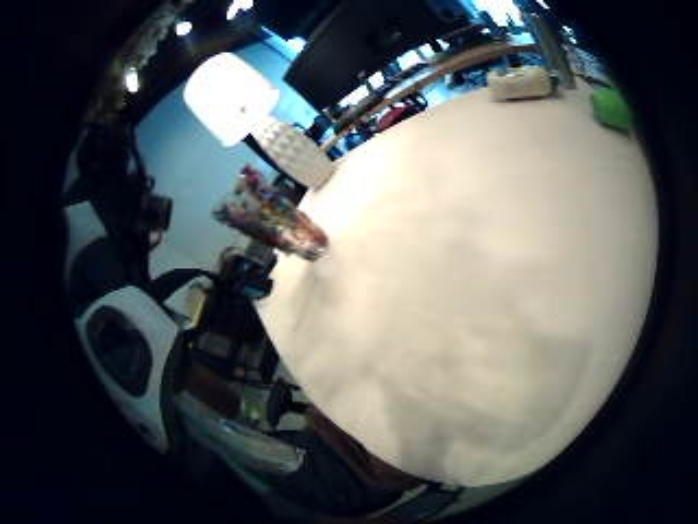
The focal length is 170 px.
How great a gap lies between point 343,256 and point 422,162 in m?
0.24

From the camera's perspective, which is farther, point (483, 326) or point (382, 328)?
point (382, 328)

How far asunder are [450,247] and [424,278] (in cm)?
4.8

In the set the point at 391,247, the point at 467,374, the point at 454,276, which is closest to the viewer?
the point at 467,374

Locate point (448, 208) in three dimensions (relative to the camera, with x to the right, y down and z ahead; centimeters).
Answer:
(13.0, -4.1, 20.8)

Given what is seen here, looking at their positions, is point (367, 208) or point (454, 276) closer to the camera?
point (454, 276)

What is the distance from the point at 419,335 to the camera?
15.7 cm

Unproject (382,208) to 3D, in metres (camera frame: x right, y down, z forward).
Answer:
(0.058, -0.057, 0.314)

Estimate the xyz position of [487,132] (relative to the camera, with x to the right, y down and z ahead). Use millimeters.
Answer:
(241, -191, 213)

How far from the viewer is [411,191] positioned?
0.923 ft

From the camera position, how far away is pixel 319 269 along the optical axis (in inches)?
14.13

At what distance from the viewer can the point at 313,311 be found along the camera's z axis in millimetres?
302

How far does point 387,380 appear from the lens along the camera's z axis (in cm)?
15.0

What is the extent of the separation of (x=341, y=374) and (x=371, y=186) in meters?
0.37

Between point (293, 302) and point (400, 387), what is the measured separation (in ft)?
0.98

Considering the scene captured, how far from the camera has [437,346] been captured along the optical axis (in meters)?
0.14

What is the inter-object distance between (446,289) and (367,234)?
0.563 ft

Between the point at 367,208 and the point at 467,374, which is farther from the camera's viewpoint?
the point at 367,208

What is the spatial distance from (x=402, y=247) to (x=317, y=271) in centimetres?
20.2

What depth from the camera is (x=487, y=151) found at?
0.20 m

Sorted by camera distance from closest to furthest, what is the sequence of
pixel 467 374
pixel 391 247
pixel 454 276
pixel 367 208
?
pixel 467 374 → pixel 454 276 → pixel 391 247 → pixel 367 208

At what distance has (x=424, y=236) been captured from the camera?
21.5cm

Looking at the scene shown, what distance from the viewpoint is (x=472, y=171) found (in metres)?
0.21
